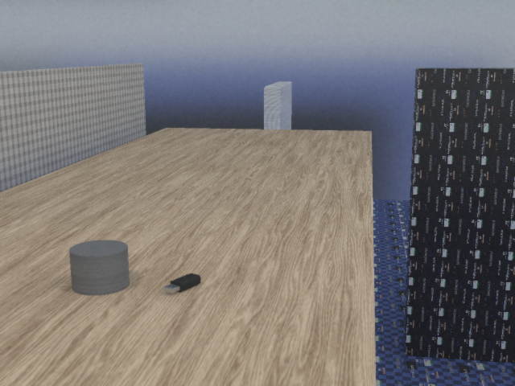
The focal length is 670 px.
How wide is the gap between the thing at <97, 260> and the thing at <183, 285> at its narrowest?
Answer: Approx. 1.7 inches
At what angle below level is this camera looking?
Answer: Approx. 12 deg
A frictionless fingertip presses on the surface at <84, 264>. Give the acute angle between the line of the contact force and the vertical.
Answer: Approx. 90 deg
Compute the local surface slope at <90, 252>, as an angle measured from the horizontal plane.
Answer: Approx. 1 deg
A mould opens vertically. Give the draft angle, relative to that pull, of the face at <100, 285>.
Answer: Approx. 0 deg
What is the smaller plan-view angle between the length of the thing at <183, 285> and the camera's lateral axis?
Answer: Approx. 55 deg
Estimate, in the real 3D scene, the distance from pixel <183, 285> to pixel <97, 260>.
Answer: Approx. 3.4 inches
